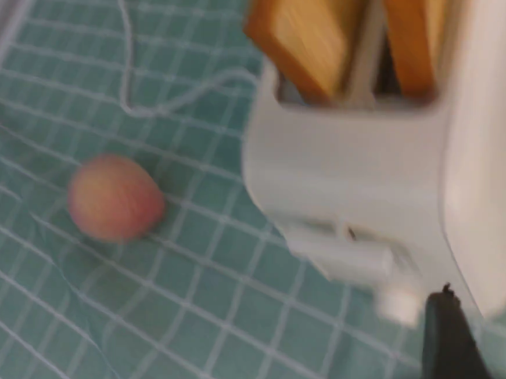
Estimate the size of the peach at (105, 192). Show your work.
Real span ~ 8.6 cm
Edge pixels: (80, 167), (145, 232)
Apparent span = sqrt((145 - 80)**2 + (232 - 167)**2) = 92 px
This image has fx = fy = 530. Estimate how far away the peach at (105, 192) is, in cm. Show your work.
Distance from the camera = focal length * real span / apparent span = 530 * 8.6 / 92 = 49.5 cm
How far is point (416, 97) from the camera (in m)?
0.262
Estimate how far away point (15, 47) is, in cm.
80.8
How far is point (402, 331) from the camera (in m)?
0.378
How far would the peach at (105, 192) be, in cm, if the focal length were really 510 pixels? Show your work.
Distance from the camera = focal length * real span / apparent span = 510 * 8.6 / 92 = 47.7 cm
